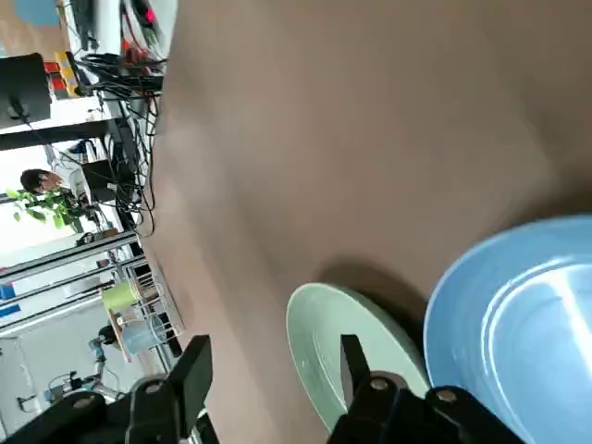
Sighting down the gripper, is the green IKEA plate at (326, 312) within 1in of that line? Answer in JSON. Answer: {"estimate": false}
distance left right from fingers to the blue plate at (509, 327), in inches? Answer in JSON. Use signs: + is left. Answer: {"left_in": -5.0}
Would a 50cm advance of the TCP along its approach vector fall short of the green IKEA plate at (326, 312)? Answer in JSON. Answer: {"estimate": false}
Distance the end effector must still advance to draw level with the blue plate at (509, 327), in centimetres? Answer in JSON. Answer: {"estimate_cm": 4.4}
